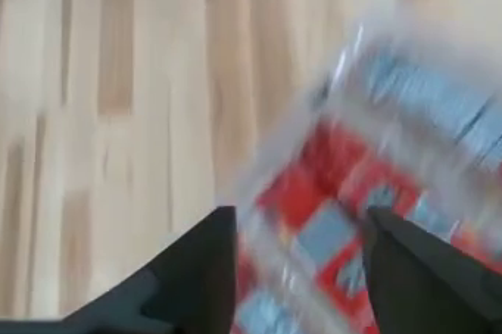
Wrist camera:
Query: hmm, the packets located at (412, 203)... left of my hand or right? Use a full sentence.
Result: In this image, the packets located at (412, 203) sit on the gripper's right.
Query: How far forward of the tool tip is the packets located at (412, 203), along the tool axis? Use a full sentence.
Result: Only counting the approach direction, the packets located at (412, 203) are forward of the fingertip plane by 14.8 centimeters.
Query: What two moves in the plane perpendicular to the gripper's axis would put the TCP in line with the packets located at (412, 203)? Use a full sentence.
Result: To center the packets located at (412, 203) on the tool axis, the gripper moves 7.9 centimeters right and 7.0 centimeters down.
